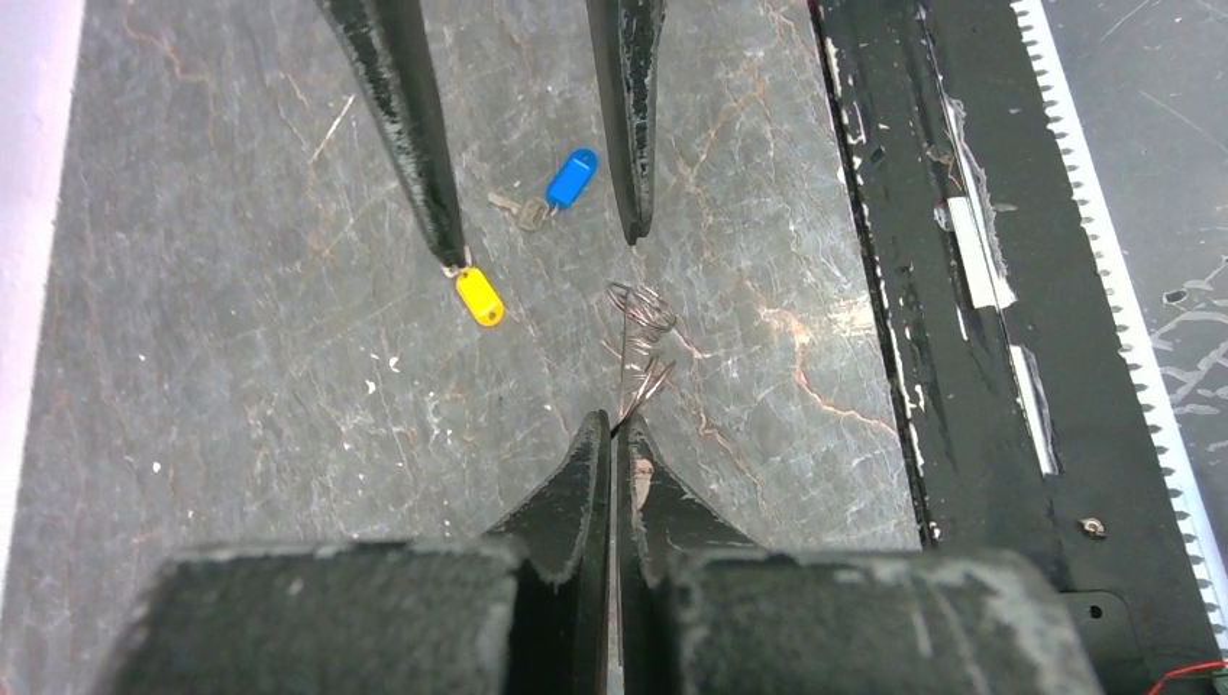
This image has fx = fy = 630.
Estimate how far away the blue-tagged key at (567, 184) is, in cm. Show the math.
Real size ≈ 4.9 cm
Opposite edges: (552, 207), (590, 151)
Size in pixels = √((590 - 552)² + (207 - 151)²) = 68 px
Distance from the camera = focal length × real size / size in pixels = 630 × 4.9 / 68 = 45.4 cm
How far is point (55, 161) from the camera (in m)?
0.611
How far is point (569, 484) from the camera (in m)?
0.102
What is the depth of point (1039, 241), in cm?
35.5
